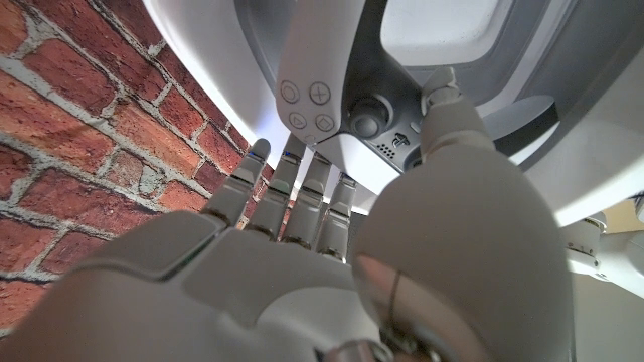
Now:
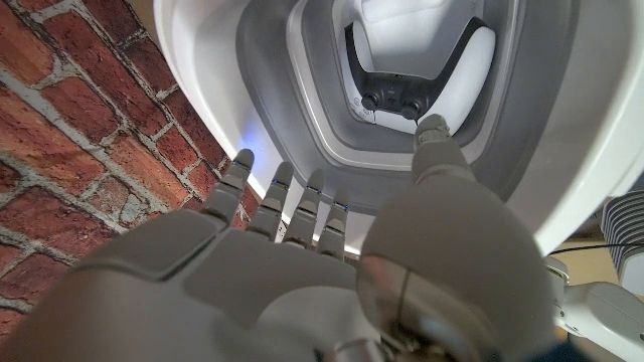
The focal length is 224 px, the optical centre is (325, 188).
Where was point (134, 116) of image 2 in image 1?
[129, 79]
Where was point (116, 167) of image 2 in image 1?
[123, 139]
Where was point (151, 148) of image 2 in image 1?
[155, 114]
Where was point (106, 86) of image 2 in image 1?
[91, 47]
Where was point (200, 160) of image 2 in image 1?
[207, 122]
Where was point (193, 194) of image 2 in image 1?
[206, 159]
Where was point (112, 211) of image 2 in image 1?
[130, 185]
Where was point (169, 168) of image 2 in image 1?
[177, 134]
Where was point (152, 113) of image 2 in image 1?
[147, 74]
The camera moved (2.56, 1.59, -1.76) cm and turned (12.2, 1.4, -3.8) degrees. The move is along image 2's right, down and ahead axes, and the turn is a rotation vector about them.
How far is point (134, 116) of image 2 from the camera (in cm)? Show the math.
Same point in image 1: (129, 79)
Lens distortion: small, but non-square pixels can throw off triangulation
Depth ≈ 41.1 cm
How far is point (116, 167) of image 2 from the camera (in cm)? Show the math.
Same point in image 1: (123, 139)
Lens distortion: small
Corrected for the turn = (123, 139) rotated by (-12.2, -1.4, 3.8) degrees = (121, 174)
Parallax in y = 174 − 167 = 7 px, too small to triangulate
Depth ≈ 39.5 cm
